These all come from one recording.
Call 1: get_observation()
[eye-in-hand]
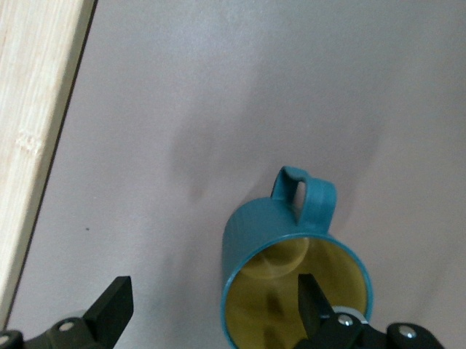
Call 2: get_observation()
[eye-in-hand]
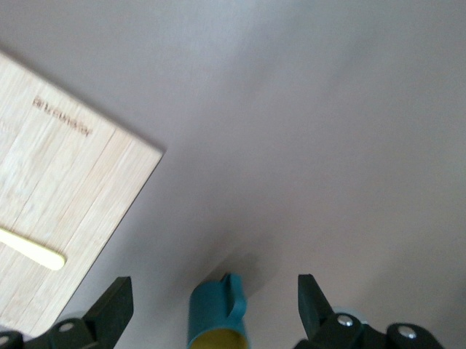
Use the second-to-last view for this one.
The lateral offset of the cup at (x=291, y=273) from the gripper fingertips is 0.055 m right.
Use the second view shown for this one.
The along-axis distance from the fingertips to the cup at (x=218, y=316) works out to 0.161 m.
